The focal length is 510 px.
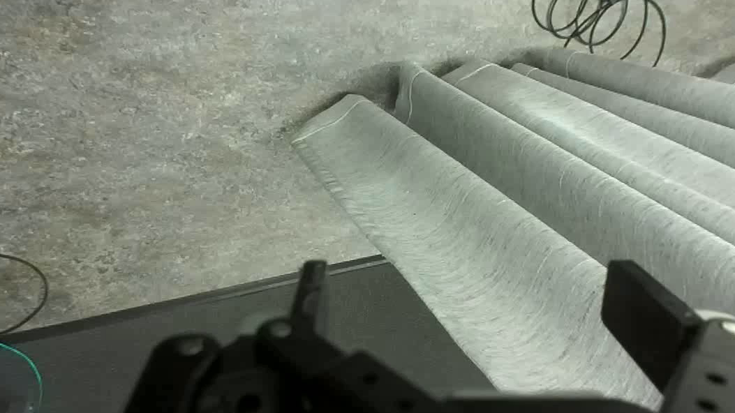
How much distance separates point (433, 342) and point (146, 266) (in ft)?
3.645

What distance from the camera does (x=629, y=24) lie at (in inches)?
64.15

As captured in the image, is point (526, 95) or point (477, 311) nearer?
point (477, 311)

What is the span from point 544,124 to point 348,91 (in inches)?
27.53

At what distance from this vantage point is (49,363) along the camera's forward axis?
164.0 cm

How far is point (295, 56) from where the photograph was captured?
55.38 inches

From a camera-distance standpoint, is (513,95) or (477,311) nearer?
(477,311)

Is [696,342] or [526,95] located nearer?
[696,342]

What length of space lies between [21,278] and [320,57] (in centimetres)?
106.5

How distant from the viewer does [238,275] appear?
1671mm

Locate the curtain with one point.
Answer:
(460, 225)

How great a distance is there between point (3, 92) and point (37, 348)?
0.824 metres

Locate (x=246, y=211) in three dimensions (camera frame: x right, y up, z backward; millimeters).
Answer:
(-373, -16, -1582)

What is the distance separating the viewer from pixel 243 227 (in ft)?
5.261

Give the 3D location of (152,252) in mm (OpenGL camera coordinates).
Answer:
(-654, -142, -1555)

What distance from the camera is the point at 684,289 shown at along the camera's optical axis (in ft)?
1.832

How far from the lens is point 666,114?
3.047 feet

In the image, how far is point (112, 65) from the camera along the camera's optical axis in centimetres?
129.2
